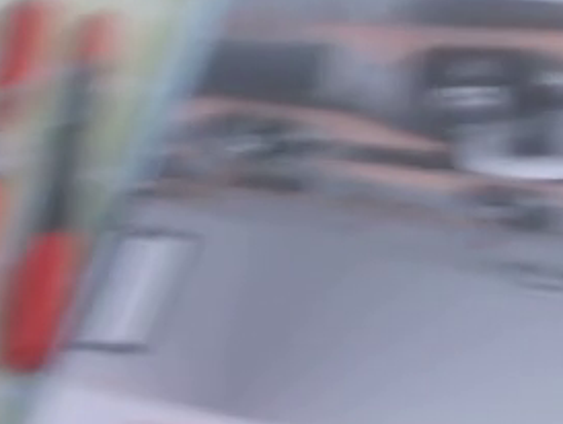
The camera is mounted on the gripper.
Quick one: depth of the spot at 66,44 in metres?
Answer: 0.411 metres
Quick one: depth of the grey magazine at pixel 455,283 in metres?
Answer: 0.331 metres
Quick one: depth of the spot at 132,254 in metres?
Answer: 0.332 metres
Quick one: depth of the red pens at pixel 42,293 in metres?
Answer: 0.324 metres
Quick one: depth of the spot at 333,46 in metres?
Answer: 0.401 metres
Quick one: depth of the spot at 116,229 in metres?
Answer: 0.338 metres
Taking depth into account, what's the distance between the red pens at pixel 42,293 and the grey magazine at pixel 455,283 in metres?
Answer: 0.109 metres
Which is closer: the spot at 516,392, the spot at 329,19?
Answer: the spot at 516,392
